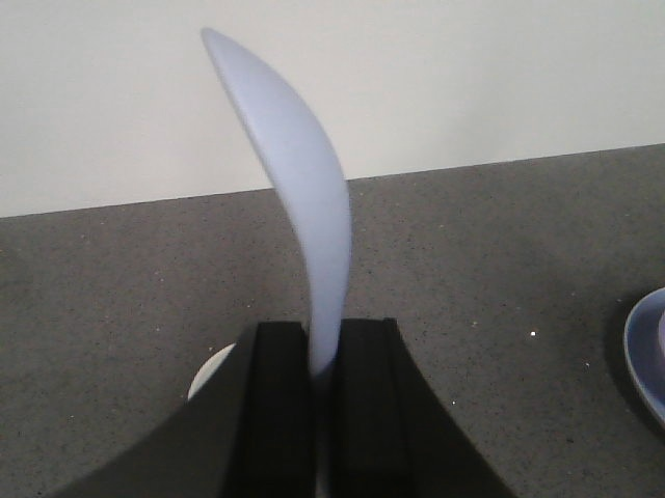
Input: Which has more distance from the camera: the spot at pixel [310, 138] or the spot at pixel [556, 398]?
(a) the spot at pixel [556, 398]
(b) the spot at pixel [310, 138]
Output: (a) the spot at pixel [556, 398]
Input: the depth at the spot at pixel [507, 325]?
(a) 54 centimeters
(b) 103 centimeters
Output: (a) 54 centimeters
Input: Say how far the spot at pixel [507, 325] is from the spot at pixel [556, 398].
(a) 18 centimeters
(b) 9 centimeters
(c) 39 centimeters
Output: (b) 9 centimeters
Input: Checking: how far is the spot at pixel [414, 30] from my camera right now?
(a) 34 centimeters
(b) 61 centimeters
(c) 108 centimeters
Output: (b) 61 centimeters
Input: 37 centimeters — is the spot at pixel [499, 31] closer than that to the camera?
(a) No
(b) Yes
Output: (a) No
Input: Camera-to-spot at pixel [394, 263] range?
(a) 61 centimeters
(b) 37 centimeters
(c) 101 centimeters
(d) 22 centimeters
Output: (a) 61 centimeters
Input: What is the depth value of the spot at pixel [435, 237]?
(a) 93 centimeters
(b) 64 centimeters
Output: (b) 64 centimeters
